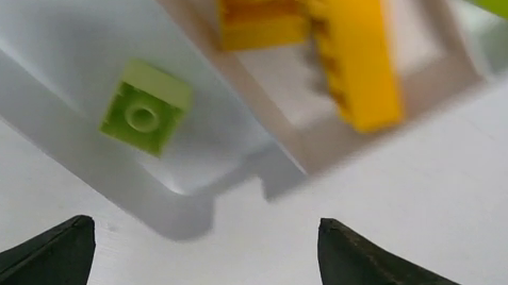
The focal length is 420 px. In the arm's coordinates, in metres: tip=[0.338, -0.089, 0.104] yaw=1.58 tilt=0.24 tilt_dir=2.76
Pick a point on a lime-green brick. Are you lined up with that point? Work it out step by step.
Lime-green brick: pixel (149, 103)
Spot straight below the gripper: (195, 116)
Error right in the picture ≈ -0.020 m
Error up in the picture ≈ 0.017 m
Picture right, in the arm's axes = (cos(yaw), sin(yaw)) = (cos(1.58), sin(1.58)) = (-0.009, 1.000)
Picture up, in the arm's axes = (-sin(yaw), cos(yaw)) = (-1.000, -0.009)
Move = error right × picture right + error up × picture up = -0.020 × (-0.009, 1.000) + 0.017 × (-1.000, -0.009) = (-0.017, -0.020) m
New position = tip + move = (0.338, -0.089) + (-0.017, -0.020) = (0.321, -0.109) m
Length of the move = √((-0.017)² + (-0.020)²) = 0.026 m
Lined up (within 0.02 m)? 0.026 ≥ 0.02, so no
